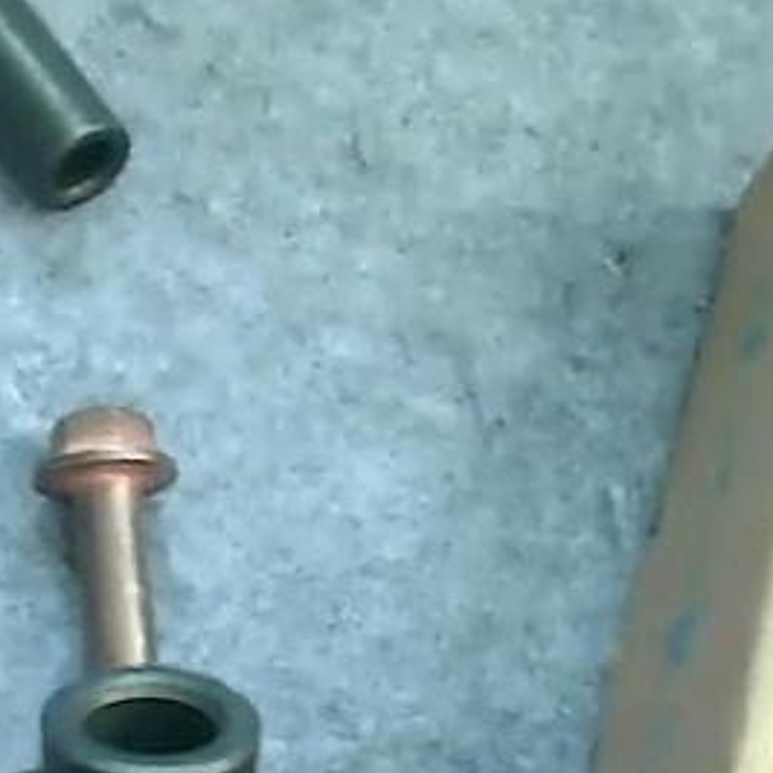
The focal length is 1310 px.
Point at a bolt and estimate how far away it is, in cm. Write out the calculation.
Position in the image: (106, 466)
Opposite edges: (85, 408), (156, 647)
Size in pixels = sqrt((156 - 85)^2 + (647 - 408)^2) = 249 px
Physical size ≈ 3.5 cm
Distance from the camera = focal length * physical size / size in pixels = 1310 * 3.5 / 249 = 18.4 cm
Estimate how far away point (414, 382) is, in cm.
20.7
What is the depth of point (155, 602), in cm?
19.1
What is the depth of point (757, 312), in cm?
18.8
